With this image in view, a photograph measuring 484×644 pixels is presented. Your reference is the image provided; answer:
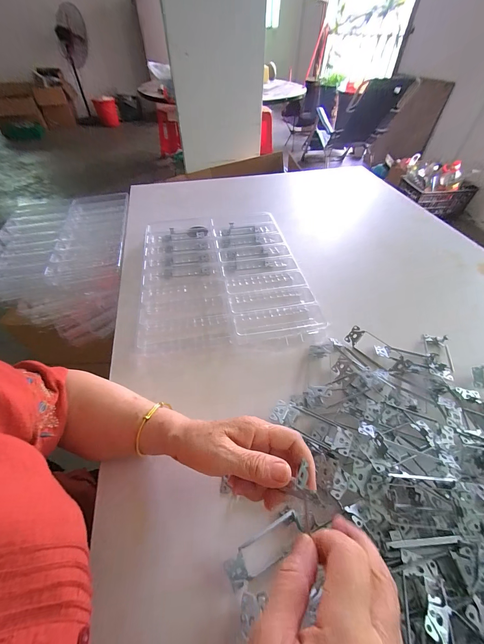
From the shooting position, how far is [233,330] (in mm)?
485

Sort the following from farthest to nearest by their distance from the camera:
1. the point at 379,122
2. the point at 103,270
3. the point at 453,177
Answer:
the point at 379,122, the point at 453,177, the point at 103,270

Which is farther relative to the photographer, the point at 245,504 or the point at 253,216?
the point at 253,216

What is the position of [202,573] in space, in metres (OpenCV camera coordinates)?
(-0.042, 0.268, 0.275)

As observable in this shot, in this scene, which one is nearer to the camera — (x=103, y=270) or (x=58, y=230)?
(x=103, y=270)

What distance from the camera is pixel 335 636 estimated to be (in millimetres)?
134

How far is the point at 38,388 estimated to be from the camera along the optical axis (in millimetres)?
299

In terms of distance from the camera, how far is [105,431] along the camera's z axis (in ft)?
1.037

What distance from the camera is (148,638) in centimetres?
24.7

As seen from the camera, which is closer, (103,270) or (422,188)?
(103,270)

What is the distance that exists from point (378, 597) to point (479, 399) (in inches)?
14.24

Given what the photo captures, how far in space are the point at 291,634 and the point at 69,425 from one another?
0.996 feet

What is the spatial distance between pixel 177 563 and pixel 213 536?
1.75 inches

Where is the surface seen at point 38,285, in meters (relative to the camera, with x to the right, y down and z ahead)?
(-0.480, -0.086, 0.611)

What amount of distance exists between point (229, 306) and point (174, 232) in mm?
297

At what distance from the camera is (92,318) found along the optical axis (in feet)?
2.512

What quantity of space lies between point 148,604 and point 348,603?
0.765 feet

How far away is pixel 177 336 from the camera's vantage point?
0.475m

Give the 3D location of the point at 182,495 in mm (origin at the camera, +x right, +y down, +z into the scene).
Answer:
(-74, 218, 323)

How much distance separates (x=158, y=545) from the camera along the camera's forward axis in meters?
0.294

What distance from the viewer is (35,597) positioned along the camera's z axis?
176 mm

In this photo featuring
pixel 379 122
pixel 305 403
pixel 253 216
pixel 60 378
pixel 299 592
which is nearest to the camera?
pixel 299 592

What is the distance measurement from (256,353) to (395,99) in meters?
2.229
